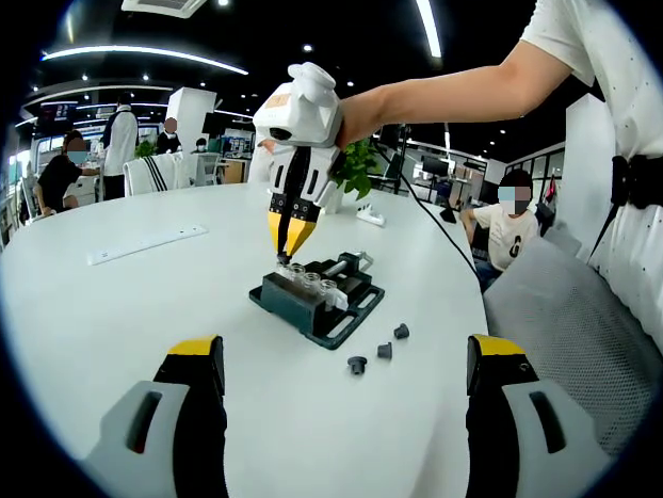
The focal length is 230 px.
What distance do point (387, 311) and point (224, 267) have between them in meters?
0.262

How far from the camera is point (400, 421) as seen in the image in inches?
5.57

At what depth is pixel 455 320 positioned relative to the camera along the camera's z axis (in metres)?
0.289

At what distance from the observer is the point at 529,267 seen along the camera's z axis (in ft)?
0.890

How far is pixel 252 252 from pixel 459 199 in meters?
4.608

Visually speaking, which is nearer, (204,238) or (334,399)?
(334,399)

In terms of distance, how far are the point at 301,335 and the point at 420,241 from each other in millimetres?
531

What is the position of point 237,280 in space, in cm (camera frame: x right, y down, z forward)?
(-13.8, 4.7, 30.8)

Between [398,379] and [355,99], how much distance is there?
30.1 cm

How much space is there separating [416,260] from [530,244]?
0.872 ft

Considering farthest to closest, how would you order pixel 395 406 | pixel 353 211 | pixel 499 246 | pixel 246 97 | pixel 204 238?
pixel 246 97 > pixel 499 246 > pixel 353 211 > pixel 204 238 > pixel 395 406

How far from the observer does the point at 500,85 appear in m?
0.148

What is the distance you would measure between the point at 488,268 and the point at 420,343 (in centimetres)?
103.8

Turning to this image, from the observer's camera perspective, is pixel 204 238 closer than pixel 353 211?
Yes

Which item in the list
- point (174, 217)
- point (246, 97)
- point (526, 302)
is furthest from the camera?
point (246, 97)

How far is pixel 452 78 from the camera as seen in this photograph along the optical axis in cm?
17.5

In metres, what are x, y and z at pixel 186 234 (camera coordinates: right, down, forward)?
(-0.324, -0.031, 0.424)

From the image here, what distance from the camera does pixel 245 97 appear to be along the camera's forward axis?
4664mm

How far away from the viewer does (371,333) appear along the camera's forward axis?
0.827ft

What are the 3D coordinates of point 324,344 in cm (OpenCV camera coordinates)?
(-0.8, 10.0, 22.1)

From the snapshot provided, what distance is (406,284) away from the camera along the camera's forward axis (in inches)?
15.08

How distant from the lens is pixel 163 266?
29.4 centimetres

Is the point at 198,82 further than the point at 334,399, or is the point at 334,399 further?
the point at 198,82
